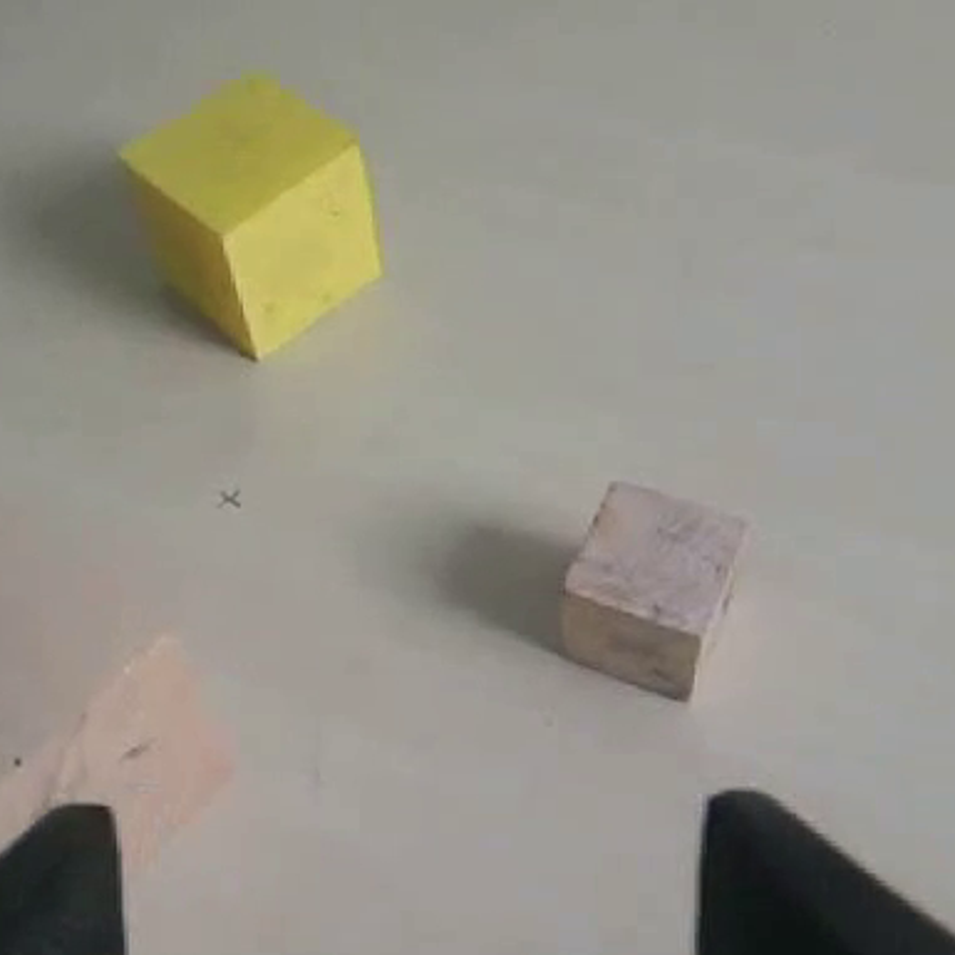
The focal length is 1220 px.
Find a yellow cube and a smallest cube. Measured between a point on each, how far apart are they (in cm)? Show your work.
Yellow cube: pixel (254, 192), depth ~ 39.5 cm
Smallest cube: pixel (651, 576), depth ~ 32.1 cm
Offset across the image ~ 16.6 cm
Depth offset = 39.5 - 32.1 = 7.4 cm
Distance = sqrt(offset across the image**2 + depth offset**2) = sqrt(16.6**2 + 7.4**2) = 18.2 cm
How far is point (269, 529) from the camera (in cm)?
39.4
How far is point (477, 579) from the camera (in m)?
0.374
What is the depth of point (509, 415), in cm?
40.8
